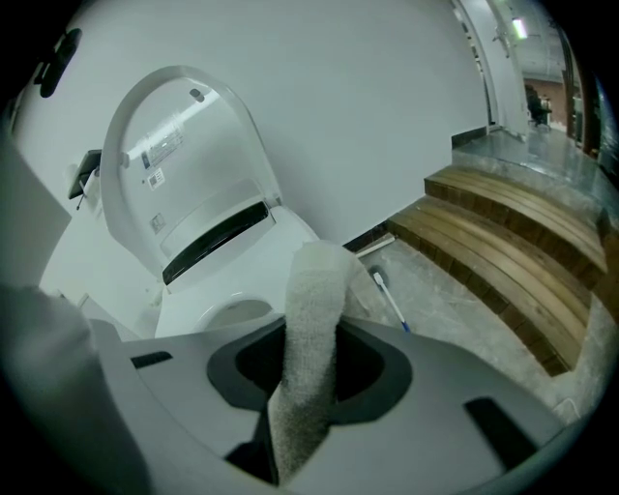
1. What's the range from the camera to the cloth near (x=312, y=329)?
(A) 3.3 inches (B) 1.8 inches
A
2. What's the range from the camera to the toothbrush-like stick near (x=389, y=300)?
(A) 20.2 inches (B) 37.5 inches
A
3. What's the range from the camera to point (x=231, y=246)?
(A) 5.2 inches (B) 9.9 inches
B
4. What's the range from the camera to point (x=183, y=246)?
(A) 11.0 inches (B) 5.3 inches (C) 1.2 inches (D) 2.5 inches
A
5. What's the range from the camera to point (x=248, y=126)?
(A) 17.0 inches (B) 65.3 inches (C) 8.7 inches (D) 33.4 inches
C
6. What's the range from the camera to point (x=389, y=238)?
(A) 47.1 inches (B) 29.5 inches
B
